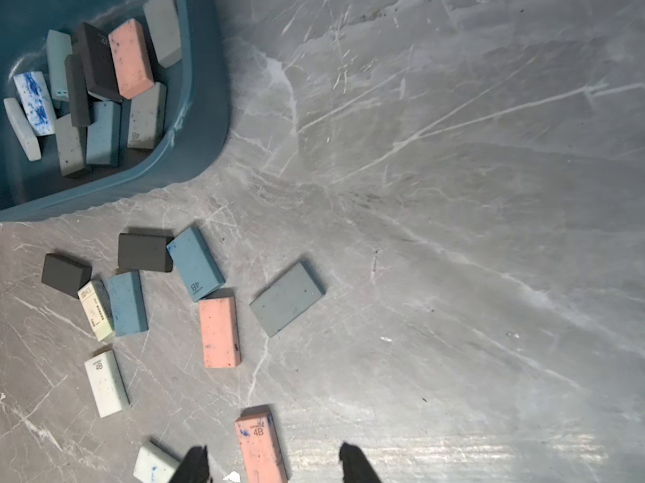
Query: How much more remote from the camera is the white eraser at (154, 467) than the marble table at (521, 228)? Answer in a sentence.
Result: The white eraser at (154, 467) sits 3.8 cm further back.
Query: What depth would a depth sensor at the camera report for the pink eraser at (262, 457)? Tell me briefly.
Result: 22.4 cm.
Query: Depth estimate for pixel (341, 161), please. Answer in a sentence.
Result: Pixel (341, 161) sits about 22.9 cm away.
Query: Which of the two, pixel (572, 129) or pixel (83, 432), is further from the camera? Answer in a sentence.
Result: Pixel (83, 432) lies farther out.
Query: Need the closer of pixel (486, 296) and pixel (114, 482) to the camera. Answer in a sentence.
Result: Pixel (486, 296) sits closer.
